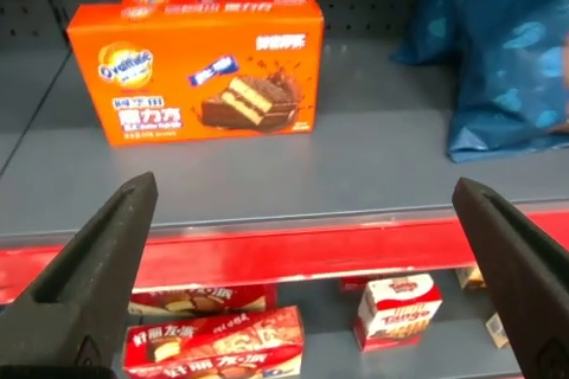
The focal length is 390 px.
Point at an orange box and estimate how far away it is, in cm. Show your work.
Position in the image: (199, 69)
Edges: (83, 75), (319, 68)
Apparent span = √((319 − 83)² + (75 − 68)²) = 236 px
True span ≈ 17.8 cm
Distance from the camera = focal length × true span ÷ apparent span = 390 × 17.8 ÷ 236 = 29.4 cm
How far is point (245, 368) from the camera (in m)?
0.558
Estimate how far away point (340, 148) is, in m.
0.335
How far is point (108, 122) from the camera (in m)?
0.318
